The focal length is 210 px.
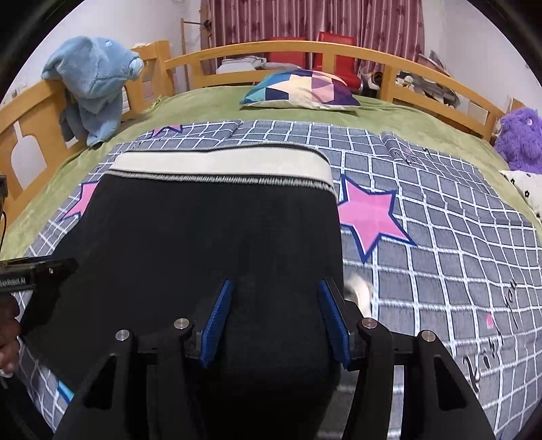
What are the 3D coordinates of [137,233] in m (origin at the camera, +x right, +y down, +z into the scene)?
(-0.115, 0.002, 0.148)

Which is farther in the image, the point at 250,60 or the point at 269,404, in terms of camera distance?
the point at 250,60

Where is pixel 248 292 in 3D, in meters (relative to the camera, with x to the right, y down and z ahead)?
(-0.015, 0.035, 0.114)

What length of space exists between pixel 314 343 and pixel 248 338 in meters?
0.034

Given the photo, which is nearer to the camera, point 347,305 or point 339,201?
point 347,305

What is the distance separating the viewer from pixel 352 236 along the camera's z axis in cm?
20.9

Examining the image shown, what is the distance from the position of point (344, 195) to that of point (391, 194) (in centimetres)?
7.3

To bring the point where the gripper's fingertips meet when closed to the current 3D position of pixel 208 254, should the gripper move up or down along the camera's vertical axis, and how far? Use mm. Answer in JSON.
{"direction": "up", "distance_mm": 21}

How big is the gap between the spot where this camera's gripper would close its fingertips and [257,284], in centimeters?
1.7

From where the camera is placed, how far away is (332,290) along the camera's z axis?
10.1 cm

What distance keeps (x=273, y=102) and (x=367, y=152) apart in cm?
35.8

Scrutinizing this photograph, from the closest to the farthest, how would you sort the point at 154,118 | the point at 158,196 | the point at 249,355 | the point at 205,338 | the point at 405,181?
the point at 205,338, the point at 249,355, the point at 158,196, the point at 405,181, the point at 154,118

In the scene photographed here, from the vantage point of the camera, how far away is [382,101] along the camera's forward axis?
68.7 cm

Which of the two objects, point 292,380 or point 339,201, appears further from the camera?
point 339,201

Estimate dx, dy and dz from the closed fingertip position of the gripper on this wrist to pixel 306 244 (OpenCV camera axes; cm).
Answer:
(1.9, -2.8, 0.2)

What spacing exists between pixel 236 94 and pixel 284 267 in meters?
0.822

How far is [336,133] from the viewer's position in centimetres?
40.1

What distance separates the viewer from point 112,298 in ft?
0.388

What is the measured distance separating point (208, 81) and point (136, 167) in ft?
3.104

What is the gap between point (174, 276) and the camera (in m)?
0.127

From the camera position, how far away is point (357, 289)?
13.8 centimetres

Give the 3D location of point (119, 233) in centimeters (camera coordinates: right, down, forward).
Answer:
(-14.0, 0.2, 15.0)

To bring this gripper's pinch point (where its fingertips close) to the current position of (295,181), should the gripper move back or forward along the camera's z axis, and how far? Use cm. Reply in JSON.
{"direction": "forward", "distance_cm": 2.9}

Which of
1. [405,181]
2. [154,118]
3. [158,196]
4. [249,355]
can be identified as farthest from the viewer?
[154,118]

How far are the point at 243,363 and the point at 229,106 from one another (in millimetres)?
722

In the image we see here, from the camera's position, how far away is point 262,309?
107mm

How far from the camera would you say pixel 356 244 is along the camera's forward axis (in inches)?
7.94
